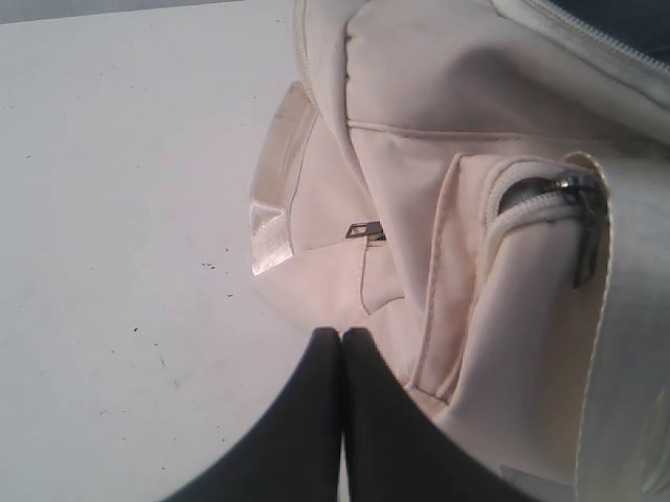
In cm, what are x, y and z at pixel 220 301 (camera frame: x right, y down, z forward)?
(-6.1, 4.0, 27.9)

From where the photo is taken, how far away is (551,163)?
14.2cm

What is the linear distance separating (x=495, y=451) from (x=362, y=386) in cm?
10.3

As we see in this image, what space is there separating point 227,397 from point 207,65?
0.367 meters

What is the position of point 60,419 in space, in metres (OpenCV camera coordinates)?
(-0.122, 0.086, 0.232)

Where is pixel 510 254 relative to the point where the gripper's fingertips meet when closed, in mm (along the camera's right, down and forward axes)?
(46, -25, 19)

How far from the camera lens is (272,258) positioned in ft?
0.905

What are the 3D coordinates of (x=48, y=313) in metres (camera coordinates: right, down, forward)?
(-0.152, 0.046, 0.278)

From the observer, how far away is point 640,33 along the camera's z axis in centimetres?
34.2

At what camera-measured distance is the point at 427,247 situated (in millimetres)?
155

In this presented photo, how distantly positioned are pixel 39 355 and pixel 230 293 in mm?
97

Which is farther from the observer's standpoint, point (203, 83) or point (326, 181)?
point (203, 83)

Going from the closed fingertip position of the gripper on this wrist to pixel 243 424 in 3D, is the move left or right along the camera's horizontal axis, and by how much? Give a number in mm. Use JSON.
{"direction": "left", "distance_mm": 41}

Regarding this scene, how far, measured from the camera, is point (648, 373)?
149 millimetres

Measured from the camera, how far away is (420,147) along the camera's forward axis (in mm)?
155

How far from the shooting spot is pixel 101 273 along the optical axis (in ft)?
0.979

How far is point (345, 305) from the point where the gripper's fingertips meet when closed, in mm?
101

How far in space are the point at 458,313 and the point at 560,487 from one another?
0.317ft

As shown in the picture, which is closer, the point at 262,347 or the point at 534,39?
the point at 534,39

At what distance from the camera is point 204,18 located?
60.3 centimetres

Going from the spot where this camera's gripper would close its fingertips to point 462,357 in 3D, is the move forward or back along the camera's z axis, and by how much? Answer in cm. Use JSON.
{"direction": "forward", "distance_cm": 3.9}

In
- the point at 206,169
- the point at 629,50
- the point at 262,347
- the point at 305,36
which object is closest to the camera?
the point at 629,50

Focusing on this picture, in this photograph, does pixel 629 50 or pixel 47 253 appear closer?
pixel 629 50

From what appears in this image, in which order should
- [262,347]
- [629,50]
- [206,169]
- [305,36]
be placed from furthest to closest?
[206,169]
[262,347]
[305,36]
[629,50]

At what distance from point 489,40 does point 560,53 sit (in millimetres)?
21

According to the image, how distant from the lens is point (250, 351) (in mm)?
255

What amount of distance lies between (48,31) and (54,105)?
0.189m
